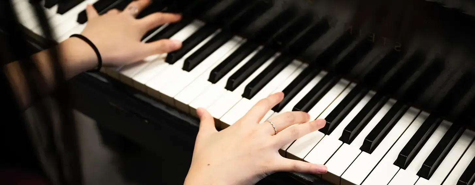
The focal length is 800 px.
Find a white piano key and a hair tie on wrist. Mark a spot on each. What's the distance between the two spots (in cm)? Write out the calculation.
White piano key: pixel (192, 74), depth ≈ 100.8 cm
Hair tie on wrist: pixel (93, 48), depth ≈ 102.3 cm
Difference in the image plane ≈ 13.2 cm
Depth difference = 102.3 - 100.8 = 1.5 cm
Total distance = √(difference in the image plane² + depth difference²) = √(13.2² + 1.5²) = 13.3 cm
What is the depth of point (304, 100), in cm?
95.8
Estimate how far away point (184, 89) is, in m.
0.988
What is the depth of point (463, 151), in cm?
90.1
